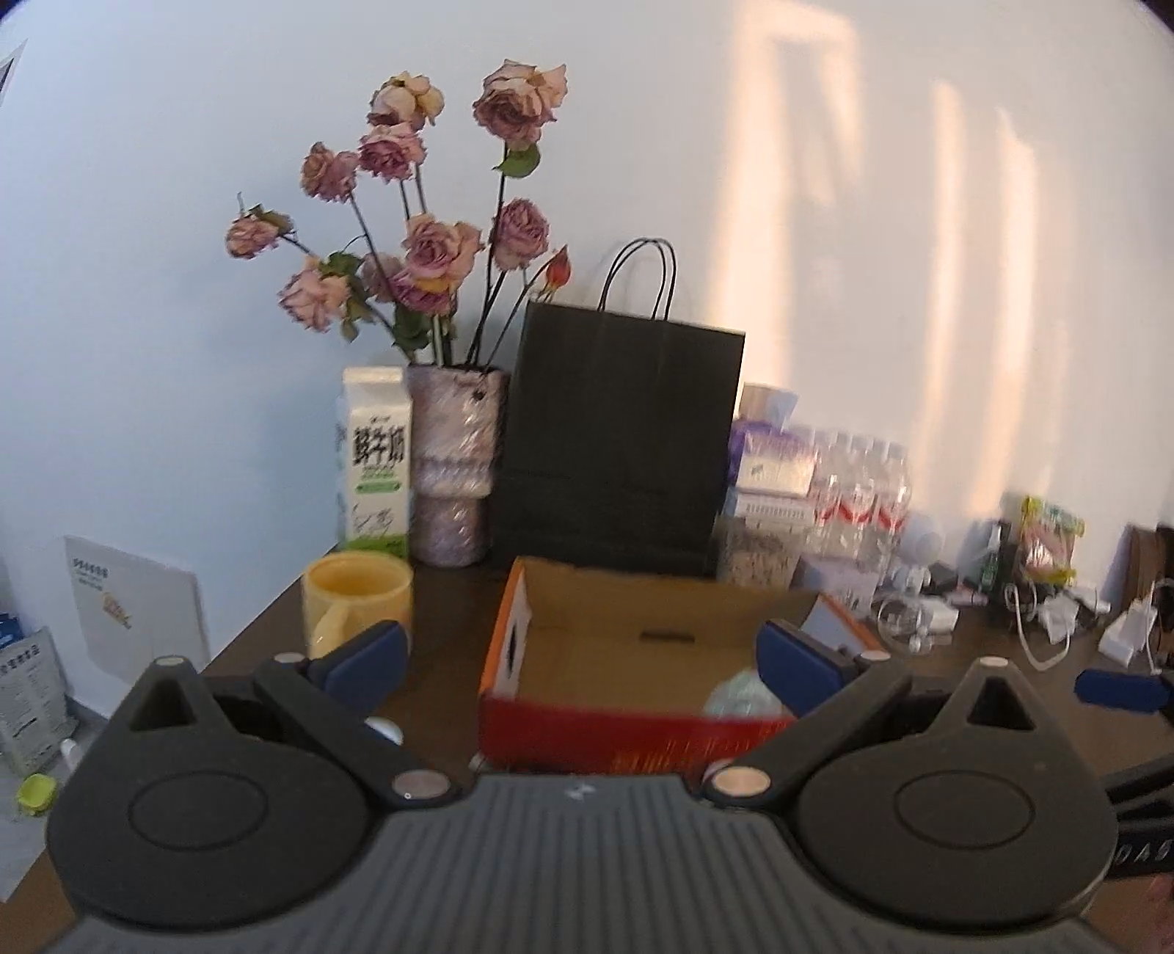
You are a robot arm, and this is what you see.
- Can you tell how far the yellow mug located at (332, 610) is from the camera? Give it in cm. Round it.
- I'd say 38 cm.
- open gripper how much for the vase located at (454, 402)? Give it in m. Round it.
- Approximately 0.10 m.
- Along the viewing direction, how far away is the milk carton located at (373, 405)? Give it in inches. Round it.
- Somewhere near 22 in.
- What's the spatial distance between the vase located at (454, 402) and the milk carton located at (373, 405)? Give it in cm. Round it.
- approx 9 cm
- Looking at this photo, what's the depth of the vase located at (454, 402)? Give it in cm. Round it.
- Around 60 cm.
